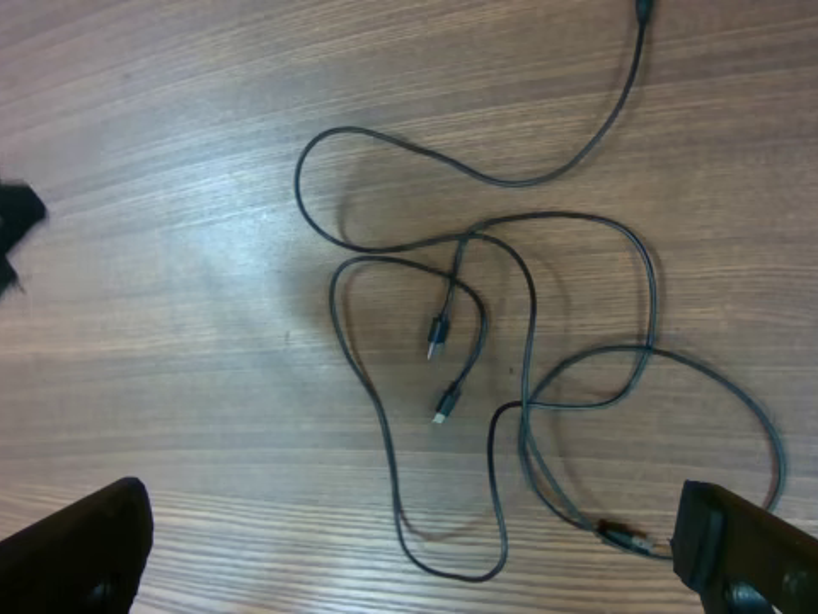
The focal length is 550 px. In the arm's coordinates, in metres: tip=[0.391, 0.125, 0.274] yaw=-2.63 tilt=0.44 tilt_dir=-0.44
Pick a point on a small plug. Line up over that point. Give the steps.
Small plug: at (440, 324)
Going straight down, the gripper lands at: (535, 327)
Error right in the picture ≈ -0.064 m
Error up in the picture ≈ -0.001 m
Picture right, in the arm's axes = (cos(yaw), sin(yaw)) = (cos(-2.63), sin(-2.63)) = (-0.872, -0.490)
Picture up, in the arm's axes = (-sin(yaw), cos(yaw)) = (0.490, -0.872)
Move = error right * picture right + error up * picture up = -0.064 * (-0.872, -0.490) + (-0.001) * (0.490, -0.872) = (0.055, 0.032) m
Goal = tip + move = (0.391, 0.125) + (0.055, 0.032) = (0.446, 0.157) m
Distance to move = sqrt(0.055^2 + 0.032^2) = 0.064 m
Lined up before moving (within 0.02 m)? 0.064 >= 0.02, so no
